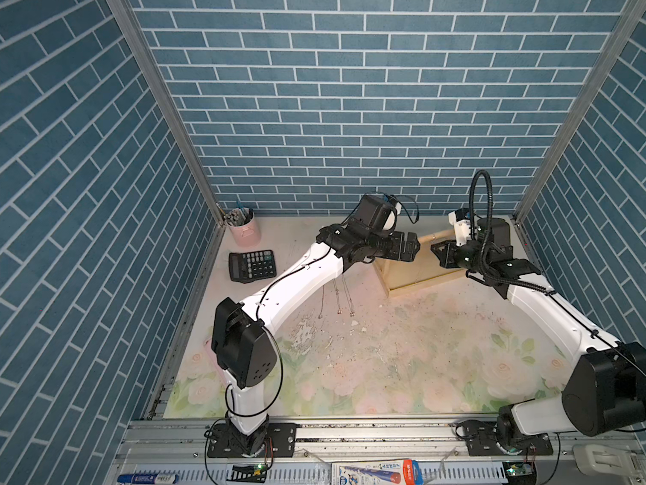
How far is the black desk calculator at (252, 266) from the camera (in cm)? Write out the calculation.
Endpoints: (229, 269), (275, 264)
True size: about 15.0 cm
Apparent size = sqrt((275 - 229)^2 + (269 - 264)^2) = 46 px
Focal length: about 310 px
Depth = focal length * true size / apparent size = 310 * 15.0 / 46 = 101.1 cm
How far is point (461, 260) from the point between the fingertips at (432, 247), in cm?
12.6
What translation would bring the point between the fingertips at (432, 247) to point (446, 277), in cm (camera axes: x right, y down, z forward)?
8.5, 10.1, 16.7
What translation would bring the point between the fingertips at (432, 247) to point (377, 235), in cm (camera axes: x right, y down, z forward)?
-16.0, -2.7, -17.9
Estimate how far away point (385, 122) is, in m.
0.966
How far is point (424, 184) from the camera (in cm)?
114.3
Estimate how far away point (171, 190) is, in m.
0.955
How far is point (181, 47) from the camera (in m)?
0.808
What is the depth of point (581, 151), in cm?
94.6
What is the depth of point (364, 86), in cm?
88.4
